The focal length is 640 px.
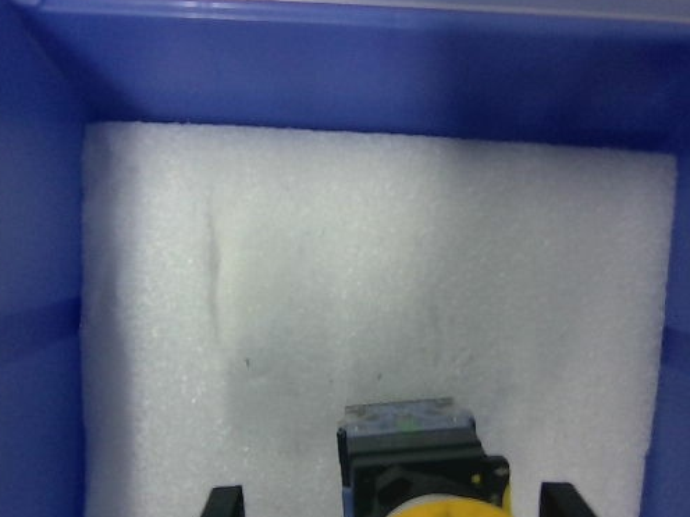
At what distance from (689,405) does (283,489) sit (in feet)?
0.43

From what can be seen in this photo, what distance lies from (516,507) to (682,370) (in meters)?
0.07

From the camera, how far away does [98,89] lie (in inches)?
7.61

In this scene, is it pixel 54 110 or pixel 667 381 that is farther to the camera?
pixel 667 381

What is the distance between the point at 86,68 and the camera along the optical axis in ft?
0.60

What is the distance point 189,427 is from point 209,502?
0.07 meters

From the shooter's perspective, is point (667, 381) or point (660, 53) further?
point (667, 381)

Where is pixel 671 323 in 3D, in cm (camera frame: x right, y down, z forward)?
(10.5, 2.1, 20.7)

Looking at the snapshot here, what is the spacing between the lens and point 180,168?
206 mm

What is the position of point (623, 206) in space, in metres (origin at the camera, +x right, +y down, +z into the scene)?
(0.090, -0.017, 0.210)

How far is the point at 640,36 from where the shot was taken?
6.66 inches

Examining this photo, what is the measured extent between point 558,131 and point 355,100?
65 mm

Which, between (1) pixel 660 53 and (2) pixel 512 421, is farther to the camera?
(2) pixel 512 421

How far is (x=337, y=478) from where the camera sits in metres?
0.21

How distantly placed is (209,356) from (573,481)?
128 mm

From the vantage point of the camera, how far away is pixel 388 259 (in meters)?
0.21

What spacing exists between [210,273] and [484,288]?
0.09m

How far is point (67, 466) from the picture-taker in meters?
0.20

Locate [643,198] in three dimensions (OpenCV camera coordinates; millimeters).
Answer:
(97, -20, 210)

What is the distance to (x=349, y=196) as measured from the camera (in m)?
0.21

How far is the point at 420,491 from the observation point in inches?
5.86
